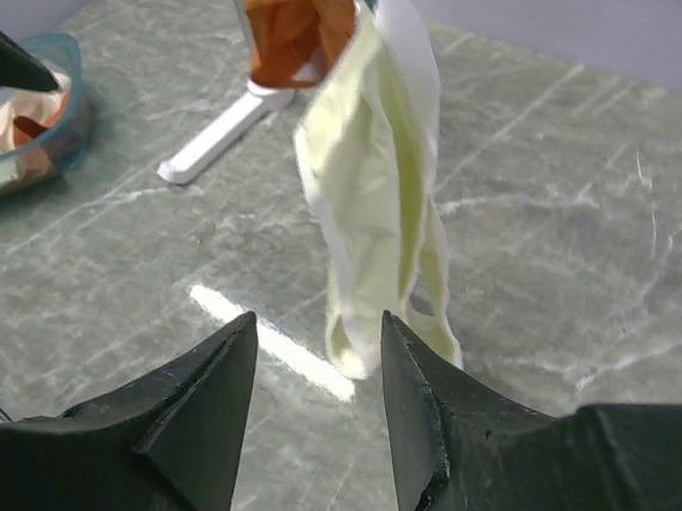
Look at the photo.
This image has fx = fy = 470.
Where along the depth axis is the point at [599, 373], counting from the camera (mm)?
415 mm.

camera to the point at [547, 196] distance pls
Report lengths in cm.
51 cm.

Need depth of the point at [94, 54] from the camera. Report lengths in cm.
74 cm.

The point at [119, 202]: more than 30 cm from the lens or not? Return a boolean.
True

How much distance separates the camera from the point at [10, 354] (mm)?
496 mm.

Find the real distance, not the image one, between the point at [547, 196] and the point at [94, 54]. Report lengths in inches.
27 in.

